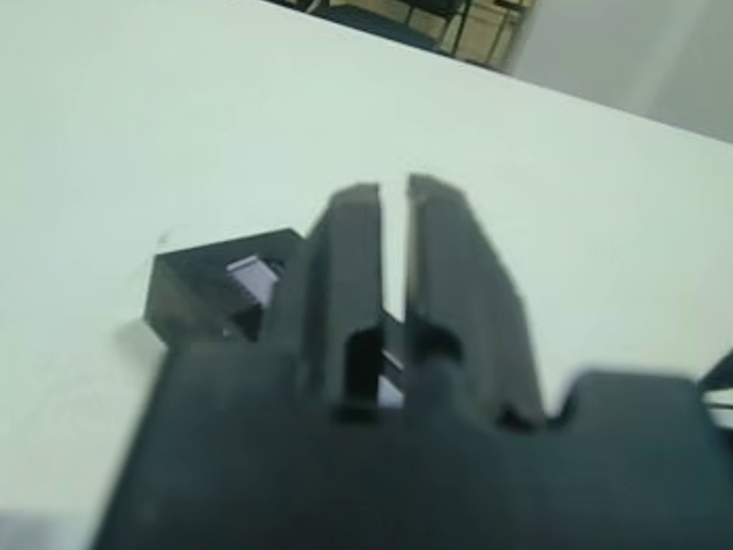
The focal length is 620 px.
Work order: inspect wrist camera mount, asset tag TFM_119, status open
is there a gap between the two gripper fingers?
Yes, there's a narrow gap between them.

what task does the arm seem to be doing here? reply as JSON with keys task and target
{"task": "reaching toward an object, possibly to grasp it", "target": "dark angular box"}

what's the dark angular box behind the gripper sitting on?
It's sitting on a white tabletop.

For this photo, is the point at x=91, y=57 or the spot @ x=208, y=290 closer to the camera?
Looking at the point at x=91, y=57 and the spot @ x=208, y=290, what sits nearer the lens is the spot @ x=208, y=290.

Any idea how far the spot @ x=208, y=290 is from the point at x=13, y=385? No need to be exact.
The straight-line distance between the spot @ x=208, y=290 and the point at x=13, y=385 is 6 cm.

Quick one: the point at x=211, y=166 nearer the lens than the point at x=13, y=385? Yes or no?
No.

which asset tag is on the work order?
The asset tag is TFM_119.

